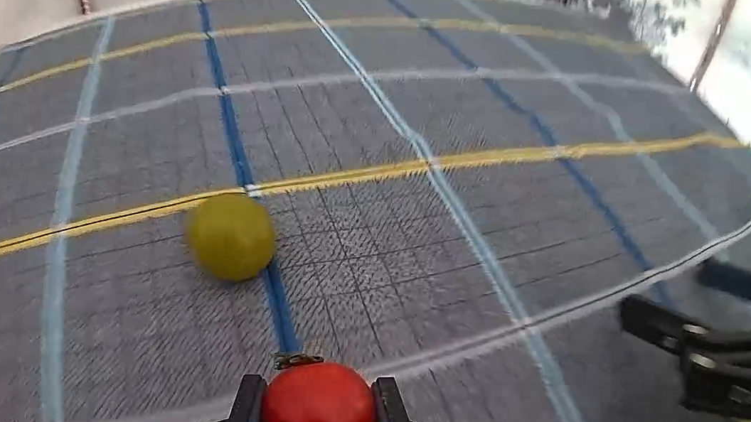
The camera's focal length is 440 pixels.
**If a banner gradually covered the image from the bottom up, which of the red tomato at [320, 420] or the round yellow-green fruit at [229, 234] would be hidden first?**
the red tomato

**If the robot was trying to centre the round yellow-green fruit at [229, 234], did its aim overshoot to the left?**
no

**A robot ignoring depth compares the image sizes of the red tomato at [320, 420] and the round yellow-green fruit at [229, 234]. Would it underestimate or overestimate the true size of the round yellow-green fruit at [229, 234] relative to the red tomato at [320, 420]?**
underestimate

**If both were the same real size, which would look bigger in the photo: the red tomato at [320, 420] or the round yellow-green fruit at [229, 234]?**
the red tomato

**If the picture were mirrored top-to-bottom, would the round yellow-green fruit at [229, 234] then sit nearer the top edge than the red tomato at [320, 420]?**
no

